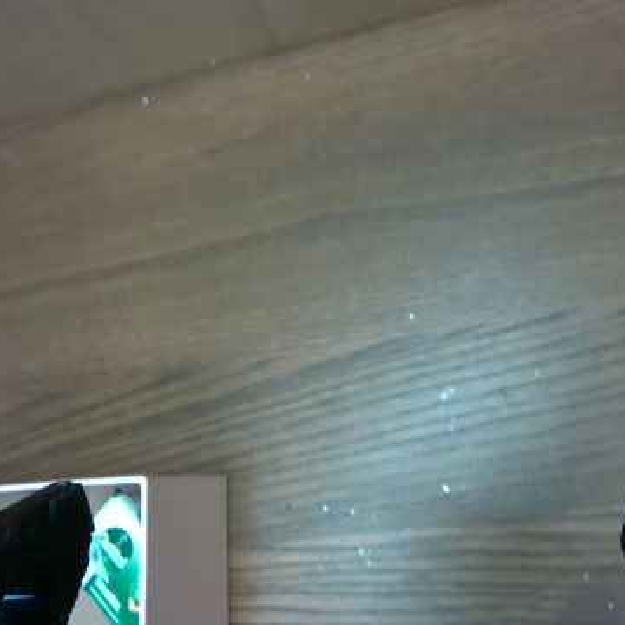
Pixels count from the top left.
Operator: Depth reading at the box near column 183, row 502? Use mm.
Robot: About 307 mm
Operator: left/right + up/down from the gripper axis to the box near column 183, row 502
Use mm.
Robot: Left by 92 mm and down by 152 mm
